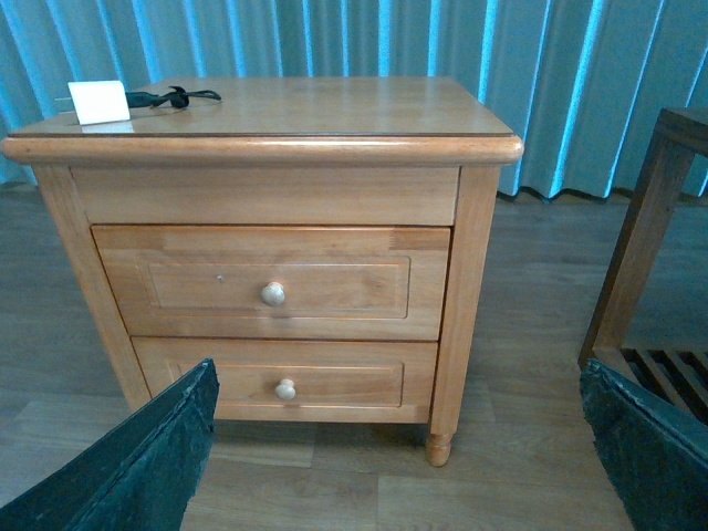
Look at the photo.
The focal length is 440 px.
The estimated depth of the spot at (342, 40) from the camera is 1.31 meters.
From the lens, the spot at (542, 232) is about 1.28 meters away.
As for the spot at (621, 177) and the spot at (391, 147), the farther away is the spot at (621, 177).
